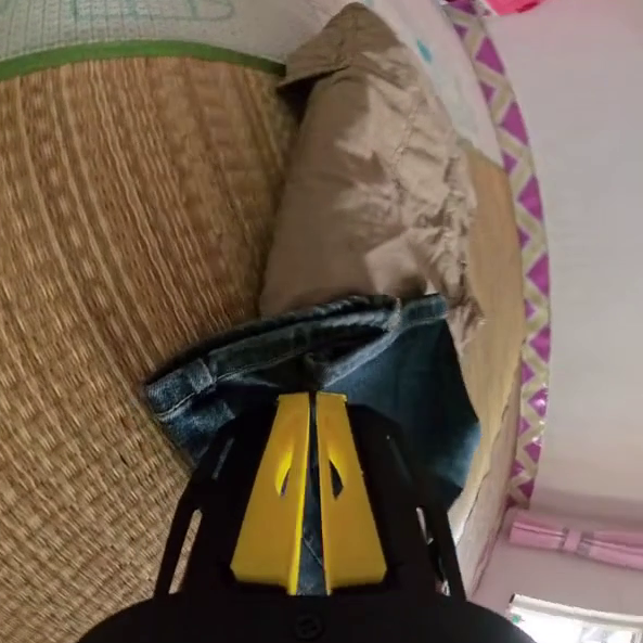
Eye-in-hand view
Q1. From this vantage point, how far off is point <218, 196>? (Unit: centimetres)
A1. 21.8cm.

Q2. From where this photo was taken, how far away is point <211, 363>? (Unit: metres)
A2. 0.184m.

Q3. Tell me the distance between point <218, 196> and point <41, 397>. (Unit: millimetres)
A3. 178mm.

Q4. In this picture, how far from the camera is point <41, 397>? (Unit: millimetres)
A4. 119mm.

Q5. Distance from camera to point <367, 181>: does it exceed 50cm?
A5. No.

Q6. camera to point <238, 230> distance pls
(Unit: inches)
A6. 9.1in.

